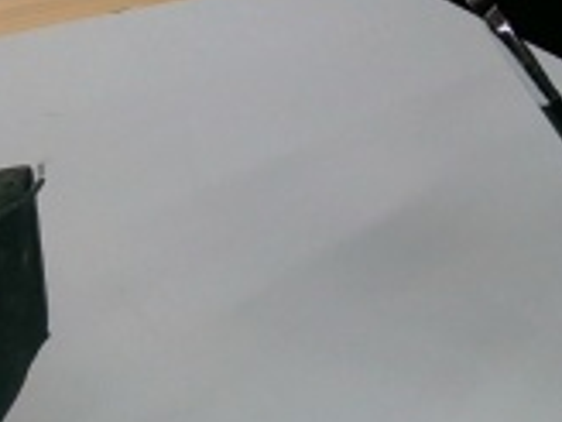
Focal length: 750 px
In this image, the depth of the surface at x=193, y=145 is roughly 40.6 centimeters.
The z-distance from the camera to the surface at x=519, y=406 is 30.9 centimeters.
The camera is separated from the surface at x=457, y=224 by 39.6 centimeters.
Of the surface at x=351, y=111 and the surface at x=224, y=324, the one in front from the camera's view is the surface at x=224, y=324.
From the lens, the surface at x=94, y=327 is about 29.8 centimeters away.
